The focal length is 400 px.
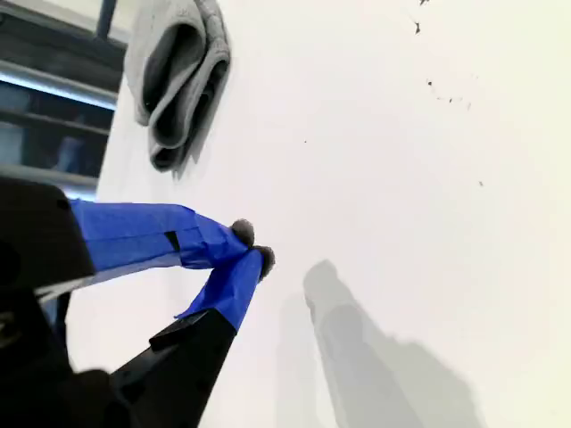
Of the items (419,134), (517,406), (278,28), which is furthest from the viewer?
(278,28)

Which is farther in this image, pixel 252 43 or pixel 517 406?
pixel 252 43

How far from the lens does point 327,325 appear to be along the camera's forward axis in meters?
0.15

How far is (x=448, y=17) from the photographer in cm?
12.3

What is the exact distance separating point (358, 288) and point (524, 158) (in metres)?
0.06

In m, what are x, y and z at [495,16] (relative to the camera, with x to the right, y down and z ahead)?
(0.056, -0.053, 0.110)

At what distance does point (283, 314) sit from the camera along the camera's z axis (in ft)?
0.55

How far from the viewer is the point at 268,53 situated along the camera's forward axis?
0.22 meters

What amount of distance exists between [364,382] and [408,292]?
1.33 inches

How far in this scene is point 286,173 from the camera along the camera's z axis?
18.4cm

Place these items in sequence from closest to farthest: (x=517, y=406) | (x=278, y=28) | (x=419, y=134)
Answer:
1. (x=517, y=406)
2. (x=419, y=134)
3. (x=278, y=28)

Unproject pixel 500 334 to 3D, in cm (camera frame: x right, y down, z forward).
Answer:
(5.0, 2.9, 9.6)

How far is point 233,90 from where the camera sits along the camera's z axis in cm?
25.5

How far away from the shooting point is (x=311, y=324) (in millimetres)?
153

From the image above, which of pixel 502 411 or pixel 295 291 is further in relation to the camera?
pixel 295 291

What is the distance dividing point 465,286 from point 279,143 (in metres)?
0.12

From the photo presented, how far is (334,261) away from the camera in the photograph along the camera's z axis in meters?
0.15

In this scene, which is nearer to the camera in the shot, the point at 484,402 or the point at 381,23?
the point at 484,402

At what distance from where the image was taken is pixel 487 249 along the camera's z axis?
4.01 inches

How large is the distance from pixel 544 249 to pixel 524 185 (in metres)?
0.02

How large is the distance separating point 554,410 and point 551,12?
3.59 inches

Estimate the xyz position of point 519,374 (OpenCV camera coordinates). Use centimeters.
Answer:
(5.2, 3.6, 9.1)
